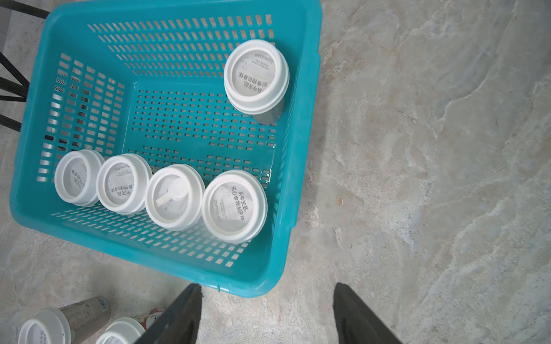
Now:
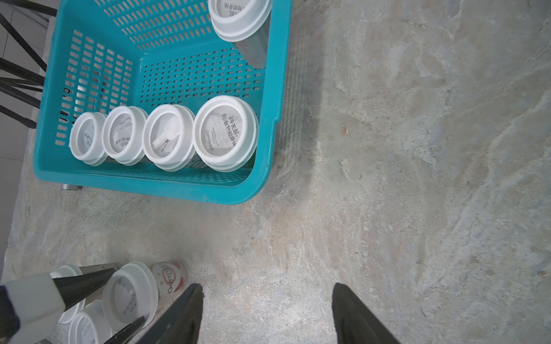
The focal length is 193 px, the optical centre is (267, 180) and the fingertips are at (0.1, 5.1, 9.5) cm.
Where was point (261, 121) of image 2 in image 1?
[278, 223]
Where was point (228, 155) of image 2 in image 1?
[237, 234]
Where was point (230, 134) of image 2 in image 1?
[240, 209]
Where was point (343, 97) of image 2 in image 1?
[341, 169]
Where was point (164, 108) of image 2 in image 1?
[170, 170]
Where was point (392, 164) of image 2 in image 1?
[378, 240]
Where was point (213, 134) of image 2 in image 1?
[222, 205]
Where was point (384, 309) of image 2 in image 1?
out of view
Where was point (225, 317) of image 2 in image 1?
out of view
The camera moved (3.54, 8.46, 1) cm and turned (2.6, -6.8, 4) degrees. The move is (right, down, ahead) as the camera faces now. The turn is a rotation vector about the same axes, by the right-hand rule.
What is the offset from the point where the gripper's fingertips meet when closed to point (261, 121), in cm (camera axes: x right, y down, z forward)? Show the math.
Same point in image 1: (278, 223)
Lens distortion: small
Without the rotation = (278, 223) rotated by (-2.6, 6.8, -4) degrees = (305, 231)
Disparity in y = 231 − 121 = 110 px
Pixels from centre = 231 − 180 = 51 px
Depth = (focal length × move down − pixels from centre × move ahead) ÷ disparity = (193 × 8.46 − 51 × 1) ÷ 110 = (1632.78 − 51) ÷ 110 = 1581.78 ÷ 110 = 14.4 cm
Right of the camera ≈ -0.5 cm
Down from the camera ≈ -4.1 cm
Offset = (right, down, depth) − fingertips = (-0.5, -4.1, 14.4) − (0.1, 5.1, 9.5) = (-0.6, -9.2, 4.9) cm
Between the fingers? no
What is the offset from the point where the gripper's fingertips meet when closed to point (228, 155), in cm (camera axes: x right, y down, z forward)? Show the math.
Same point in image 1: (237, 234)
Lens distortion: small
Without the rotation = (237, 234) rotated by (-2.6, 6.8, -4) degrees = (264, 244)
Disparity in y = 244 − 155 = 89 px
Pixels from centre = 244 − 180 = 64 px
Depth = (focal length × move down − pixels from centre × move ahead) ÷ disparity = (193 × 8.46 − 64 × 1) ÷ 89 = (1632.78 − 64) ÷ 89 = 1568.78 ÷ 89 = 17.6 cm
Right of the camera ≈ -3.6 cm
Down from the camera ≈ -2.1 cm
Offset = (right, down, depth) − fingertips = (-3.6, -2.1, 17.6) − (0.1, 5.1, 9.5) = (-3.7, -7.2, 8.1) cm
Between the fingers? no
